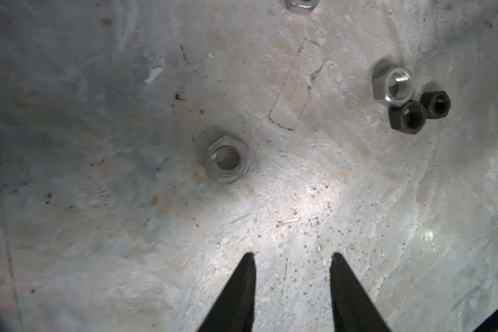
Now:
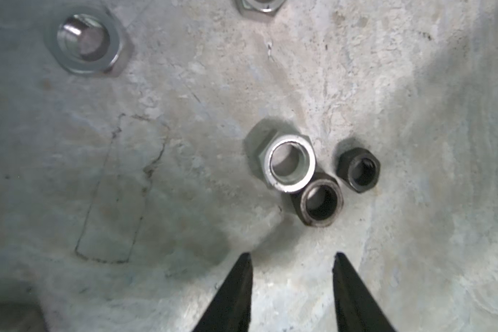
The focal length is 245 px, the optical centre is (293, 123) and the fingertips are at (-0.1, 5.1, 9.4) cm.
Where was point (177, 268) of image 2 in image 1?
[318, 143]
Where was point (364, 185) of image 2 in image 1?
[439, 114]
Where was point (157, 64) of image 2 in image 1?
[327, 11]
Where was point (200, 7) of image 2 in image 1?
out of view
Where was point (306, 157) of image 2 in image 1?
[408, 85]
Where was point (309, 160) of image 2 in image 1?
[410, 88]
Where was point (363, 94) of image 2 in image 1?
[442, 56]
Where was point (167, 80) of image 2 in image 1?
[331, 22]
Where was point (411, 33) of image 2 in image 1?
[478, 20]
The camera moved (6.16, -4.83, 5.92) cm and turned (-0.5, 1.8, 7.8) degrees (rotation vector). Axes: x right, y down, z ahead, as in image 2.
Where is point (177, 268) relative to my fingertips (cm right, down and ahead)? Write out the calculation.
Same point in image 1: (318, 143)
Lens distortion: small
Corrected for the turn = (318, 143) rotated by (0.5, -1.8, -7.8) degrees = (313, 138)
Shift in x = 313 - 177 = 136 px
Pixels from centre = 313 - 293 = 20 px
Depth = (focal length * move right - pixels from centre * move ahead) / shift = (245 * 6.16 - 20 * 5.92) / 136 = (1509.2 - 118.4) / 136 = 1390.8 / 136 = 10.2 cm
Right of the camera ≈ -4.8 cm
Down from the camera ≈ 5.7 cm
Offset = (right, down, depth) - fingertips = (-4.8, 5.7, 10.2) - (-0.1, 5.1, 9.4) = (-4.7, 0.6, 0.8) cm
Between the fingers? maybe
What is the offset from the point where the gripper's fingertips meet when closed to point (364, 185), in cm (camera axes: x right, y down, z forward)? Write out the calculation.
Same point in image 1: (439, 114)
Lens distortion: small
Corrected for the turn = (439, 114) rotated by (0.5, -1.8, -7.8) degrees = (426, 93)
Shift in y = 93 - 185 = -92 px
Pixels from centre = 93 - 123 = -30 px
Depth = (focal length * move down - pixels from centre * move ahead) / shift = (245 * (-4.83) - (-30) * 5.92) / (-92) = (-1183.35 - (-177.6)) / (-92) = -1005.75 / (-92) = 10.9 cm
Right of the camera ≈ 3.2 cm
Down from the camera ≈ 2.6 cm
Offset = (right, down, depth) - fingertips = (3.2, 2.6, 10.9) - (-0.1, 5.1, 9.4) = (3.3, -2.5, 1.5) cm
Between the fingers? no
